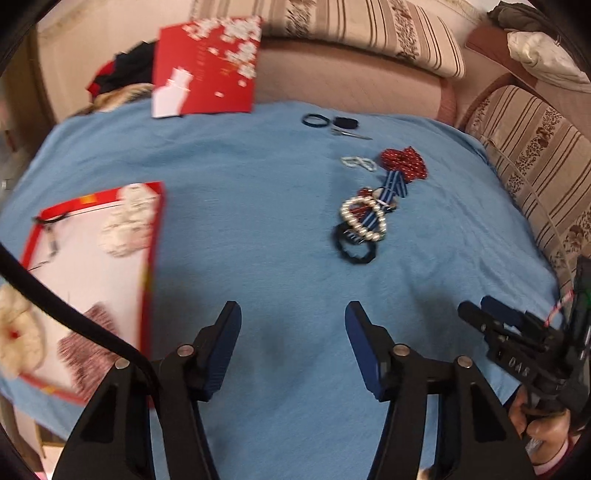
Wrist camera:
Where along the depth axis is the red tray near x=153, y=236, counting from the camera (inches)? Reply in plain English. Relative to the camera, the red tray near x=153, y=236 sits at a depth of 8.4in.
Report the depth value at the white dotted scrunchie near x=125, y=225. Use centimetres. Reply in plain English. From the viewpoint of this photo, the white dotted scrunchie near x=125, y=225 is 19.7cm away.
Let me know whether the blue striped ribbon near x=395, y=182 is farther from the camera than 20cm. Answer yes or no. yes
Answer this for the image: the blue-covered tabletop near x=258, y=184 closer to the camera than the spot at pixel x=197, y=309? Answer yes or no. no
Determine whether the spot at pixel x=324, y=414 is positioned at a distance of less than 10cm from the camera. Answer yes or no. no
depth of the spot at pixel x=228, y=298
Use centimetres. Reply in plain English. The spot at pixel x=228, y=298 sits 21.1cm from the camera.
